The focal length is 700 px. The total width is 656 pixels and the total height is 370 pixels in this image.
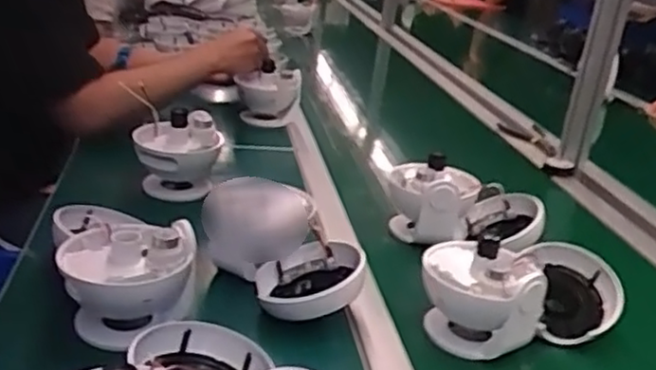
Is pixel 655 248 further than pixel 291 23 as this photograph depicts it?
No

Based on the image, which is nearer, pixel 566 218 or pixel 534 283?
pixel 534 283

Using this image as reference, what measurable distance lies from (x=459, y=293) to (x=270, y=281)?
21.0cm

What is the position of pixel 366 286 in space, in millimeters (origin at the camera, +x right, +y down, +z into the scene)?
(39, 102, 710)

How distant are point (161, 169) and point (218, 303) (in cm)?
25.9

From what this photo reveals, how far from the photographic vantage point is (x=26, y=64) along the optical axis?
1146 millimetres

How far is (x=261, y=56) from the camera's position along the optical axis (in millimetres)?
1266

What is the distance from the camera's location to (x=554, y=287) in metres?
0.780

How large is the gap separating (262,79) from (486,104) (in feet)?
1.787

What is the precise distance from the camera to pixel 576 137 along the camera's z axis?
1.239m

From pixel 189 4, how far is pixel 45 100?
3.709 feet

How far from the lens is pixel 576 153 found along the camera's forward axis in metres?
1.238

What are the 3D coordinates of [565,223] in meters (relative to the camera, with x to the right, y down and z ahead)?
(0.406, 0.066, 1.200)

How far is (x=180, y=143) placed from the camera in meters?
0.950

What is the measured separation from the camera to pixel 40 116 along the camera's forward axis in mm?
1169

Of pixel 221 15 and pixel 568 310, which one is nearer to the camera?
pixel 568 310

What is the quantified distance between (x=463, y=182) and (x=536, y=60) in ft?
5.108

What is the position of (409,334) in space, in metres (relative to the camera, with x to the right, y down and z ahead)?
(0.105, 0.193, 0.909)

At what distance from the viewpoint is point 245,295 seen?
29.50 inches

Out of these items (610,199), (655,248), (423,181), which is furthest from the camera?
(610,199)

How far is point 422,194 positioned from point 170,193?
1.145 ft

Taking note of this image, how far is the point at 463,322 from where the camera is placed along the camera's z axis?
2.249 ft

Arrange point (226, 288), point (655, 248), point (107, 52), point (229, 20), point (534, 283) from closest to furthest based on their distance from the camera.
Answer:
1. point (534, 283)
2. point (226, 288)
3. point (655, 248)
4. point (107, 52)
5. point (229, 20)
